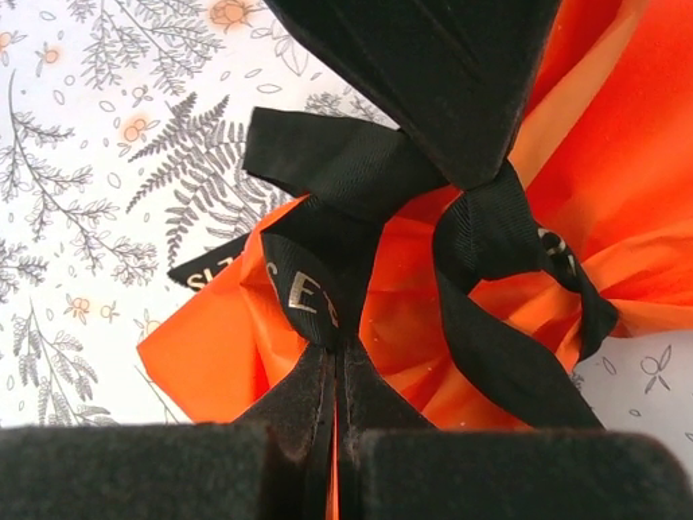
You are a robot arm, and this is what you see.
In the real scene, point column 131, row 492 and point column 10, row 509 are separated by 0.7 cm, point to point.
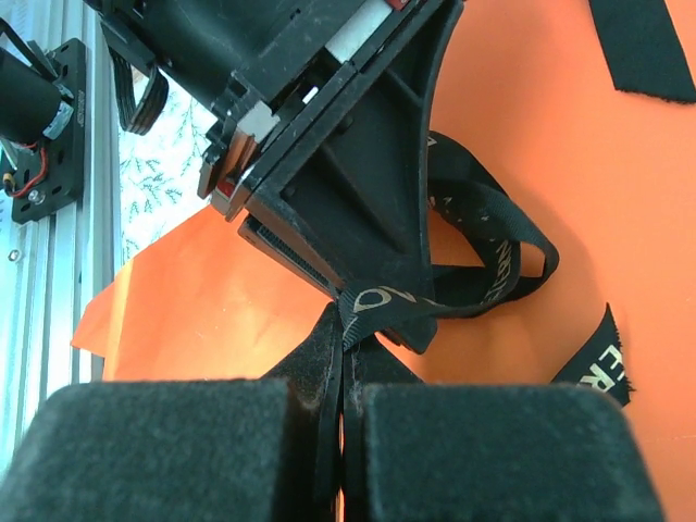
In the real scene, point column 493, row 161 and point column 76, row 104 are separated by 38.0 cm, point to point.
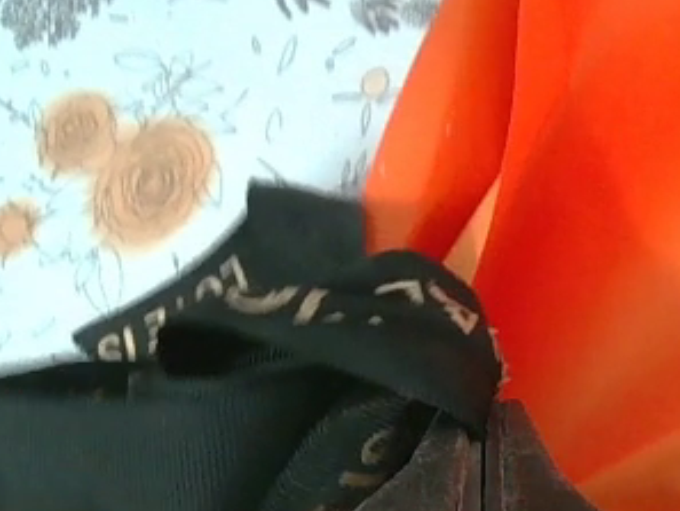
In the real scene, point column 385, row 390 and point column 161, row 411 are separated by 3.3 cm, point to point.
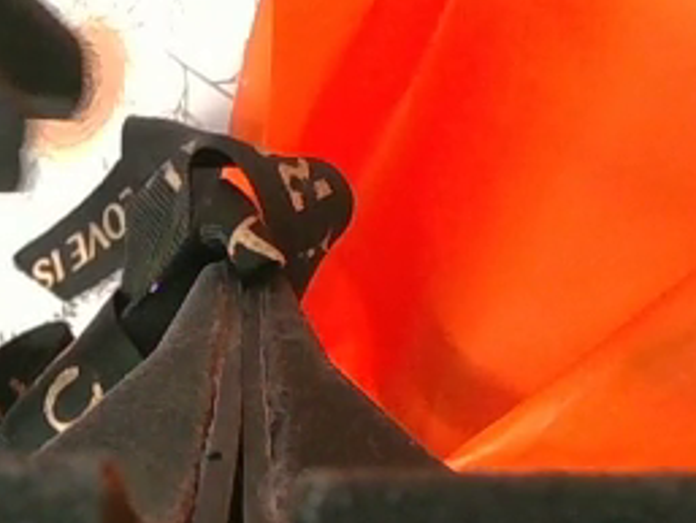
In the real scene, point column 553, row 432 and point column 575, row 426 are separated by 0.4 cm, point to point.
